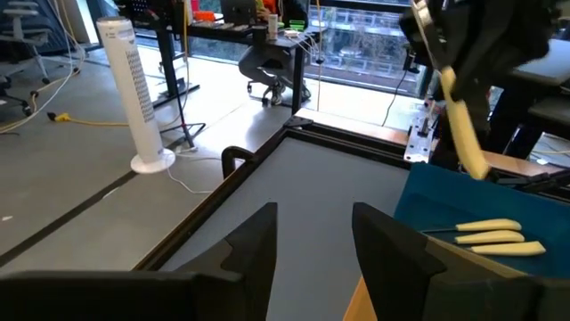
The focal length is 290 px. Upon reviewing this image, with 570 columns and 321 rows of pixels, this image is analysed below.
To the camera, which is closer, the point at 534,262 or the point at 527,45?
the point at 527,45

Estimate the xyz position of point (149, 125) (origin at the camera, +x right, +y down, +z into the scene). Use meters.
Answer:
(-0.878, -0.242, 1.817)

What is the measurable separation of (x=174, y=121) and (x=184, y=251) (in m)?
2.26

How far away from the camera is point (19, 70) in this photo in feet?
9.75

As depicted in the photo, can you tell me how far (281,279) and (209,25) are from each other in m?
2.06

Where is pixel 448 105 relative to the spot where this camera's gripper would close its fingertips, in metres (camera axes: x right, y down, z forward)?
(0.122, -0.067, 0.126)

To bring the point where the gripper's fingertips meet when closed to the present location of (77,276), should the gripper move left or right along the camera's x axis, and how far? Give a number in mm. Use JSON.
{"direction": "left", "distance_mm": 36}

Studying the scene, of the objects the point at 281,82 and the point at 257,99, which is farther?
the point at 257,99

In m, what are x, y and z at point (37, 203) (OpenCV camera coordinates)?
(-1.438, 0.231, 1.640)

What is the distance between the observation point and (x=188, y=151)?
84.23 inches

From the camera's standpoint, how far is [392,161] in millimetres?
635

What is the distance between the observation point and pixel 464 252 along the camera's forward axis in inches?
14.59

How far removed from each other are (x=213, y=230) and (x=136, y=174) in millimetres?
1681

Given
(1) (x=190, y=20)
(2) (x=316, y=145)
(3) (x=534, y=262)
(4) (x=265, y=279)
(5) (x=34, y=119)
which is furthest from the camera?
(5) (x=34, y=119)

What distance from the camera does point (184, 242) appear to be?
44.1cm

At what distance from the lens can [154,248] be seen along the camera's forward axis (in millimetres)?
414

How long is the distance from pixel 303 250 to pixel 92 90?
337.0 cm

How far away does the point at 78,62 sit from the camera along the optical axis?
138.64 inches

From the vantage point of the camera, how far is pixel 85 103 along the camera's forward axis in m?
2.71

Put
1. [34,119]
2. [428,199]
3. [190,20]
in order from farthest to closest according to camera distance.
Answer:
[34,119], [190,20], [428,199]

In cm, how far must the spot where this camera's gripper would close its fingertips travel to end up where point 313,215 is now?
40.1

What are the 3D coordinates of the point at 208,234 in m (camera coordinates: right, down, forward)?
(-0.126, 0.112, 0.458)

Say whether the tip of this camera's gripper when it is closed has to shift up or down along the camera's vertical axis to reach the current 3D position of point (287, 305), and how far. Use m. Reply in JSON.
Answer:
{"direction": "down", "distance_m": 0.163}

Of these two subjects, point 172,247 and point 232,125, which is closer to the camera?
point 172,247

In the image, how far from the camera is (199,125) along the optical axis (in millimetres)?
2454

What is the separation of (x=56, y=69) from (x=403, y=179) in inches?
165.22

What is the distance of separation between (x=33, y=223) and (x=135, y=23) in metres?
1.46
